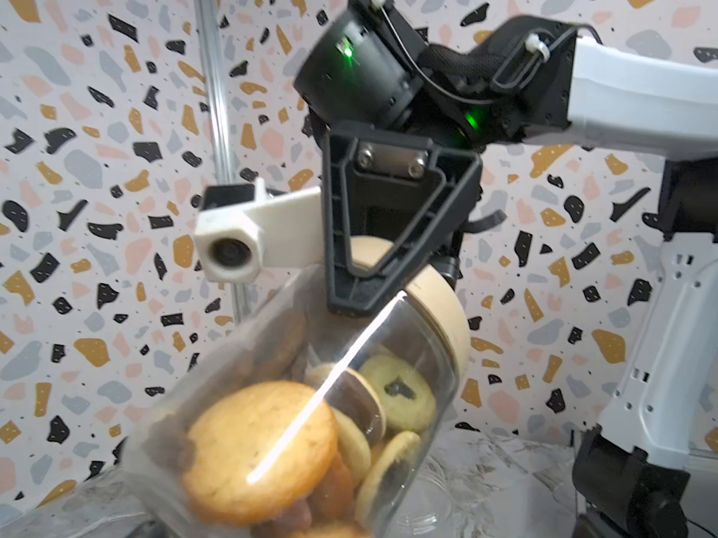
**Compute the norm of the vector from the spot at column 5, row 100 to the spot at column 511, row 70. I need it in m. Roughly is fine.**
Around 0.70 m.

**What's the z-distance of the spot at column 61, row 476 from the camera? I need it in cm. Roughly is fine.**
Around 63 cm.

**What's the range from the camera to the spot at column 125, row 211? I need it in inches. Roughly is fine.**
The spot at column 125, row 211 sits about 29 in away.

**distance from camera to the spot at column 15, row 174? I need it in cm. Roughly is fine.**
61 cm, roughly.

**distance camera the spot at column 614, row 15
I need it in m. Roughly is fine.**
About 0.61 m from the camera.

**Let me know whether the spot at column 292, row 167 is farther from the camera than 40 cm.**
Yes

